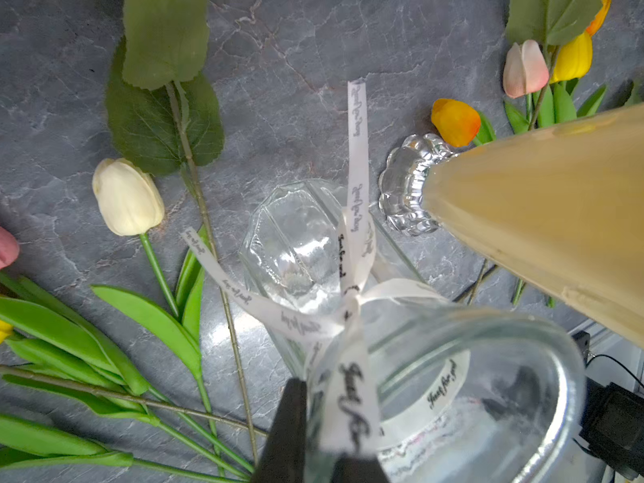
What's the depth to the point at column 295, row 412? (Unit: cm) Round it. Use a full sentence.
In camera coordinates, the point at column 295, row 412 has a depth of 8 cm.
Quick check: how far is the point at column 7, row 440 from the point at column 548, row 45? (Unit: cm) Round it. Use a full sentence.
The estimated distance from the point at column 548, row 45 to the point at column 7, row 440 is 53 cm.
If I'm looking through this camera, how far away is the point at column 119, row 224? (Unit: cm) Round it. Use a full sentence.
The estimated depth of the point at column 119, row 224 from the camera is 16 cm.
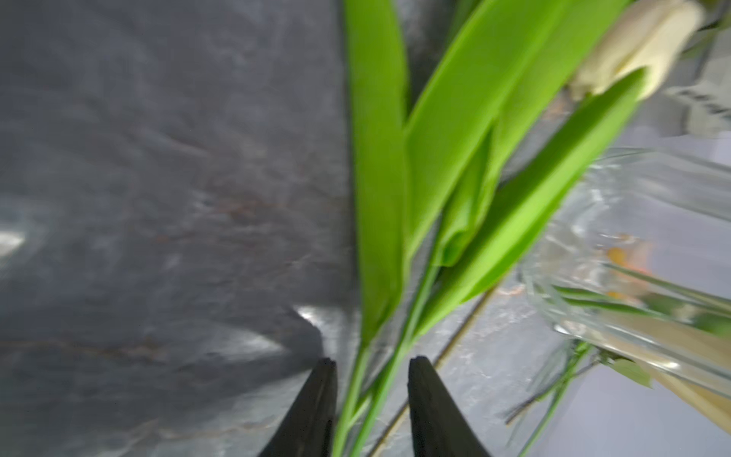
What's the depth to the point at column 528, row 188? (Unit: cm) Round it. Use a full sentence.
In camera coordinates, the point at column 528, row 188 has a depth of 10 cm.
Quick check: how far is the point at column 160, row 442 from the point at column 528, row 188? (Unit: cm) Round it. Use a full sentence.
The estimated distance from the point at column 528, row 188 to the point at column 160, row 442 is 14 cm.
If I'm looking through this camera, how far away is the point at column 160, row 442? (Unit: cm) Round it. Use a full sentence.
The estimated depth of the point at column 160, row 442 from the camera is 7 cm.
